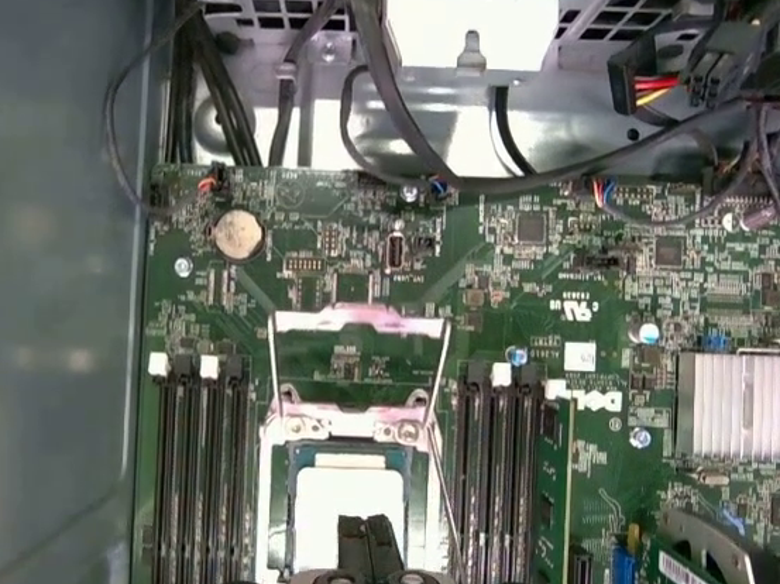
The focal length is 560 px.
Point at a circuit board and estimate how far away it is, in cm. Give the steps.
Position in the image: (540, 288)
Edge pixels: (141, 394), (674, 394)
Size in pixels = 674 − 141 = 533 px
Actual size ≈ 22.4 cm
Depth = focal length × actual size ÷ size in pixels = 560 × 22.4 ÷ 533 = 23.5 cm
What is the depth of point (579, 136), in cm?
24.8
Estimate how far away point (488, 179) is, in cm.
22.6
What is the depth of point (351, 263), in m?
0.24
